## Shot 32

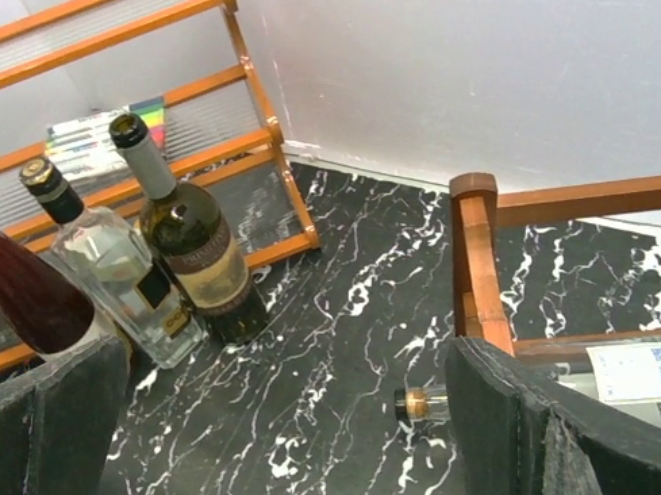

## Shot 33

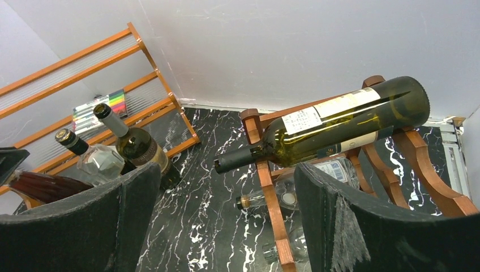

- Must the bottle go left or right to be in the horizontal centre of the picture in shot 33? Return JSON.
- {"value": "left"}
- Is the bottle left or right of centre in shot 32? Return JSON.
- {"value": "left"}
